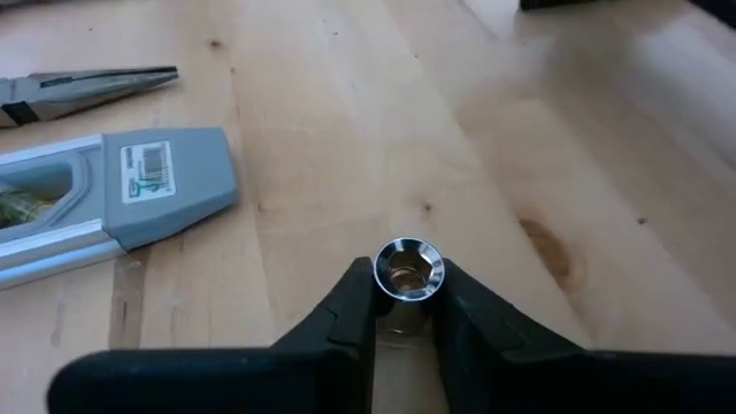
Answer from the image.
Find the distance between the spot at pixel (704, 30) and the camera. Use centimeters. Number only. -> 20.7
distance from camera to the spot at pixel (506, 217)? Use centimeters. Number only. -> 13.1
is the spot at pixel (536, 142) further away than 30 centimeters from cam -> nope
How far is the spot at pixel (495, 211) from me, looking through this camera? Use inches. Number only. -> 5.2
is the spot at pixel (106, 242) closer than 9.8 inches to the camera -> yep
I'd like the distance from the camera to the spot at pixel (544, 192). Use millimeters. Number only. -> 138
